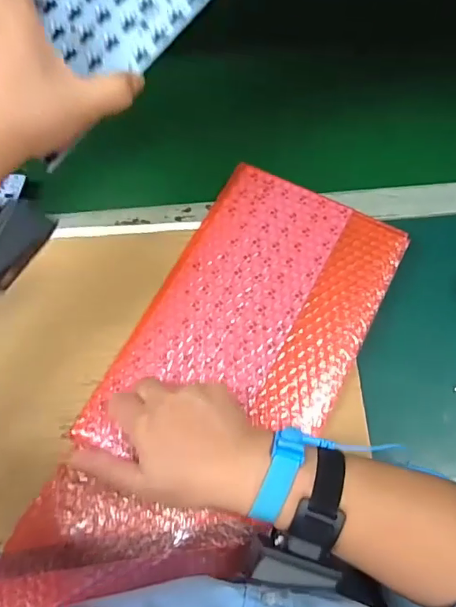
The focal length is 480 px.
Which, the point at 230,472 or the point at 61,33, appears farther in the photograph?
the point at 61,33

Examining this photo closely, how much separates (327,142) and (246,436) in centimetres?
64.0

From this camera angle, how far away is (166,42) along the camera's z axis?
1.281 ft

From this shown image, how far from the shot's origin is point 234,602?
0.283 m

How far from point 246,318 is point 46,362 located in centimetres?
18.2

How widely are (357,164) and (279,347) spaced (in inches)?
20.36

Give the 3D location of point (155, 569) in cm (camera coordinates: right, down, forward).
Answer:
(-5.5, 21.4, 38.1)

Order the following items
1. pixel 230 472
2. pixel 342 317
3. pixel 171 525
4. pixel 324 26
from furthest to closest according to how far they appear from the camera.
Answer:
pixel 324 26 → pixel 342 317 → pixel 171 525 → pixel 230 472

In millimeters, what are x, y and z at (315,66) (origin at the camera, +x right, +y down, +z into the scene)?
(152, -385, 814)

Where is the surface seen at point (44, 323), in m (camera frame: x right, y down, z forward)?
(-0.158, 0.022, 0.462)

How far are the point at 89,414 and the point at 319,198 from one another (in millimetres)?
299

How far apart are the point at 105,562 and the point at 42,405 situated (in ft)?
0.484

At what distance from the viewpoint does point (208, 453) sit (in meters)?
0.344

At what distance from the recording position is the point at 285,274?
46.0 centimetres

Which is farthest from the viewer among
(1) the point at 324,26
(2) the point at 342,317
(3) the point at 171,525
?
(1) the point at 324,26

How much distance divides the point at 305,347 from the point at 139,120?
1.930 feet

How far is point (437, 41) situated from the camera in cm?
107.2

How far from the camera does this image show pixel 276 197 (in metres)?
0.496

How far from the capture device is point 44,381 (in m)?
0.456

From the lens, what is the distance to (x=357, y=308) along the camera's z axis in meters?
0.440

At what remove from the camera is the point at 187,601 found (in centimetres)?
28.0

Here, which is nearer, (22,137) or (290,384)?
(22,137)

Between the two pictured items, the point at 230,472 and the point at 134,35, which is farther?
the point at 134,35
